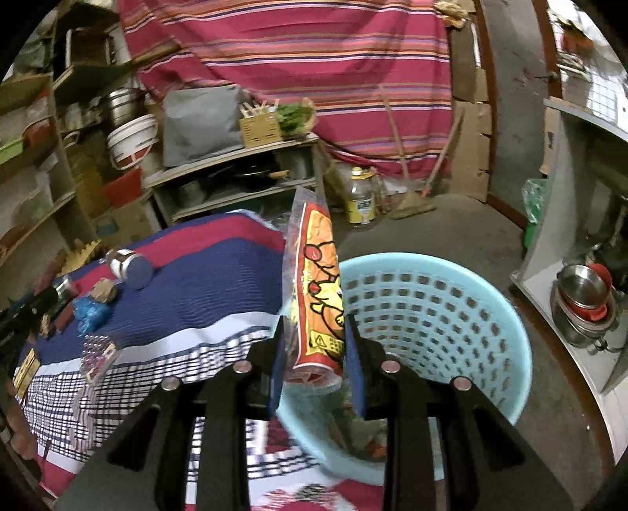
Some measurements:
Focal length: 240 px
please estimate depth for the point at (483, 194) -> approx. 137.0 cm
Next, the distance between the point at (316, 106) and the point at (360, 120). -> approx. 27.3 cm
How far away from the viewer does the point at (484, 164) sit? -> approx. 125.8 cm
how far the point at (198, 243) from the point at (186, 337) -> approx. 21.3 cm
what is distance of the point at (311, 288) to the camera -> approx. 12.5 cm
Work out which of the point at (360, 120) and the point at (198, 243) is closer to the camera. -> the point at (198, 243)
Is the point at (316, 106) at a shallower depth than the point at (186, 337)? Write 1 for yes and 0 for no. -> 0
